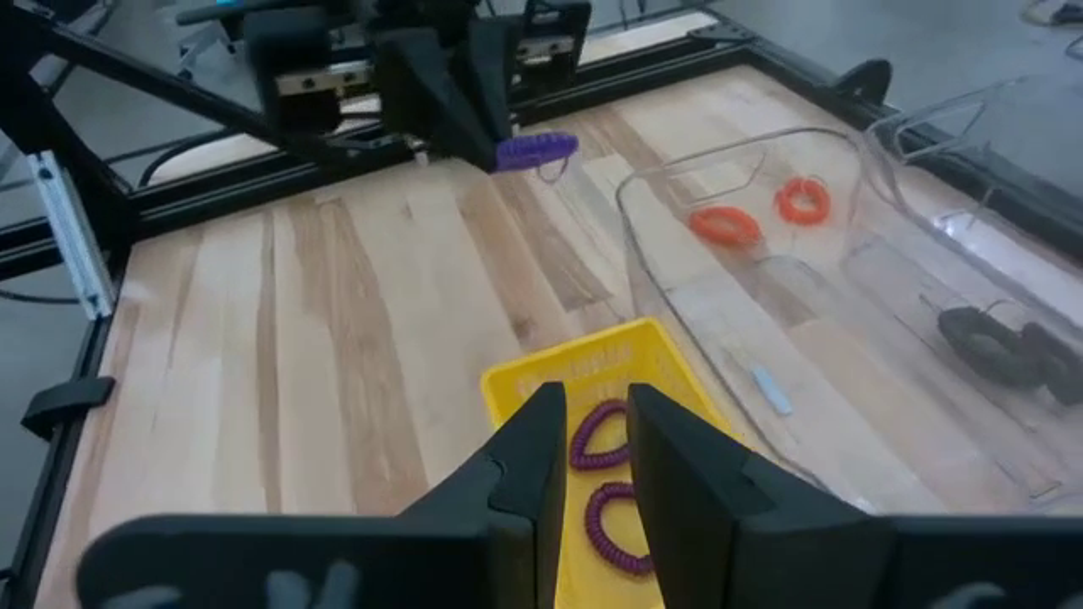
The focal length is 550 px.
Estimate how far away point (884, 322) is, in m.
0.382
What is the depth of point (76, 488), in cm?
36.3
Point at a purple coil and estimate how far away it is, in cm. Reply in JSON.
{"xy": [637, 565], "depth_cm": 28.3}
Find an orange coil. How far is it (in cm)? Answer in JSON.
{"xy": [802, 186], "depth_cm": 48.9}
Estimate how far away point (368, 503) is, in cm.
33.3
